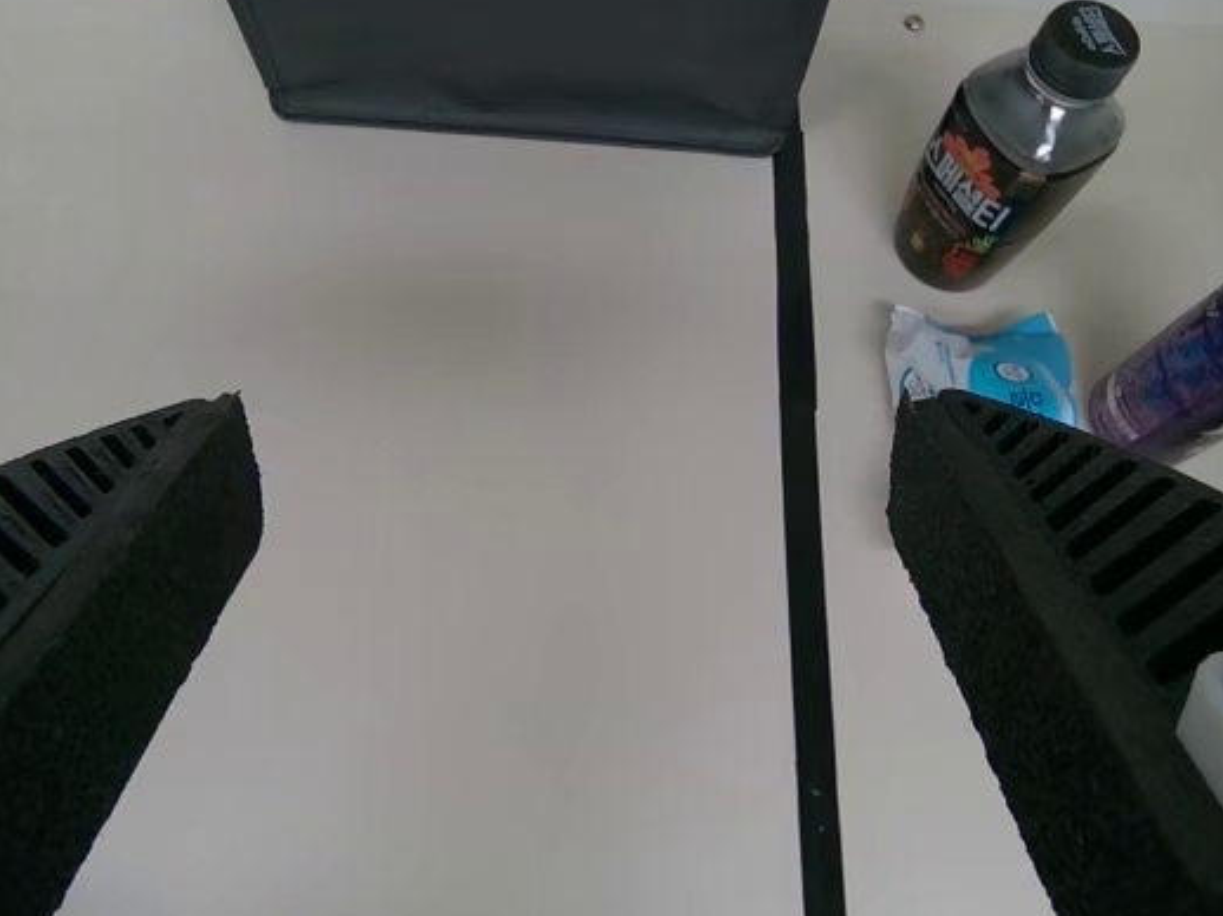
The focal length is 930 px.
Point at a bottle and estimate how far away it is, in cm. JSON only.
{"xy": [1030, 126], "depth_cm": 40.1}
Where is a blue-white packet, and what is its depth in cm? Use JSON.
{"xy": [1014, 362], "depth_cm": 43.0}
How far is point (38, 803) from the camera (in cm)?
7.0
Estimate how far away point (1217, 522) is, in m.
0.080
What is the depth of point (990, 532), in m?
0.086
